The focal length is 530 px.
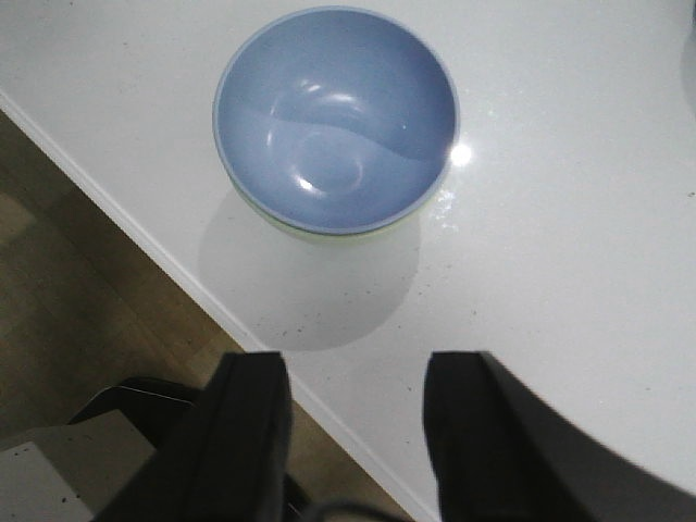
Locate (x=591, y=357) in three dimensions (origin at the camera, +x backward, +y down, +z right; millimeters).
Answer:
(-318, 64, 145)

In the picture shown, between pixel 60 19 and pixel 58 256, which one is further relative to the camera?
pixel 58 256

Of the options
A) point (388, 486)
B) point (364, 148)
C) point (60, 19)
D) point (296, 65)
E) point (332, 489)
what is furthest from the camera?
point (332, 489)

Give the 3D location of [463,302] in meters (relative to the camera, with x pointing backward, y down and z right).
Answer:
(-0.330, 0.034, 0.074)

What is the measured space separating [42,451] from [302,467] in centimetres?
51.0

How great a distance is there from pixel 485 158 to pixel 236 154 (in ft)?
0.561

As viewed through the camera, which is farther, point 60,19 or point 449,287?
point 60,19

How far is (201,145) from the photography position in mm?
372

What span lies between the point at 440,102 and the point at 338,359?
161mm

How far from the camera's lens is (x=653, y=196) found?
356 millimetres

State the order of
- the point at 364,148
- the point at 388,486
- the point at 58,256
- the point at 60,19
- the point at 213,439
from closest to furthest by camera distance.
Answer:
the point at 213,439
the point at 388,486
the point at 364,148
the point at 60,19
the point at 58,256

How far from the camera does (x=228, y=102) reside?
0.980ft

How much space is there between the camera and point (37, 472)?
0.636m

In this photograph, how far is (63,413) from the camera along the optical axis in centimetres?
113.1

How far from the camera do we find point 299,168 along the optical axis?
342mm

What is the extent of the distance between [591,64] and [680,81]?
64mm

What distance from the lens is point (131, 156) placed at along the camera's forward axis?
36.8 centimetres

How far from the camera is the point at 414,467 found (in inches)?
11.65

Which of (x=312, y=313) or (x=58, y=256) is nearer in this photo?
(x=312, y=313)

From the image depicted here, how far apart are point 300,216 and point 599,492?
26.3 cm

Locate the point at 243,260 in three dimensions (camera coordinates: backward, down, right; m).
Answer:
(-0.340, 0.008, -0.064)

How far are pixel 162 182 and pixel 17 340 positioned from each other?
1050 millimetres

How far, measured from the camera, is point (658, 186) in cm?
35.9
